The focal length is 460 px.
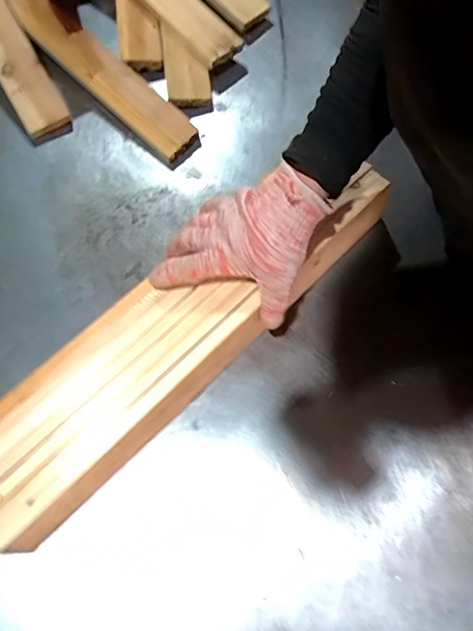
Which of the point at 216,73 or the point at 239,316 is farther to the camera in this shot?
the point at 216,73

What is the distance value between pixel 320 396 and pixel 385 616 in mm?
187

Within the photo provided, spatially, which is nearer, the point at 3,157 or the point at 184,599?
the point at 184,599

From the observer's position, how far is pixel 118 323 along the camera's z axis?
448 mm

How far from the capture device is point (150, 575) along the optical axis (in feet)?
1.36

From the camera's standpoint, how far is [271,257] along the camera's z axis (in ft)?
1.34

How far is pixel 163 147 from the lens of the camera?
1.917ft

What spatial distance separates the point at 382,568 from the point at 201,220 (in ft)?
1.17

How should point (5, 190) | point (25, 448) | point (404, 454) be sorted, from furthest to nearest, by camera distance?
1. point (5, 190)
2. point (404, 454)
3. point (25, 448)

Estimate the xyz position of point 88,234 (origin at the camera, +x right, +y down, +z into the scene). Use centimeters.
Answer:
(-18.2, -10.0, 55.3)

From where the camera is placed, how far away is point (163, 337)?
435 mm

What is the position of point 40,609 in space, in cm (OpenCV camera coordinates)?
(-17.1, 25.5, 41.1)

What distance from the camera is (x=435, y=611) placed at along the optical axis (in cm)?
39.4

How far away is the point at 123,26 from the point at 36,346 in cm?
46.5

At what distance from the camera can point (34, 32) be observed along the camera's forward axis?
2.169 feet

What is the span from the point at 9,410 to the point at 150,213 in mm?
279

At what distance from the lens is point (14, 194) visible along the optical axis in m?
0.60

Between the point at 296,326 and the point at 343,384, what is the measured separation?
7.7 cm

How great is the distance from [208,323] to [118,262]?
0.17 m

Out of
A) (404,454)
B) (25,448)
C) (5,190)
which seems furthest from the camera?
(5,190)

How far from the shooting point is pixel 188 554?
42.0cm

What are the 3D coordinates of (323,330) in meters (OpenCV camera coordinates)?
(0.092, 0.016, 0.487)

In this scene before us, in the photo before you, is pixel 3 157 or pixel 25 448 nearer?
pixel 25 448
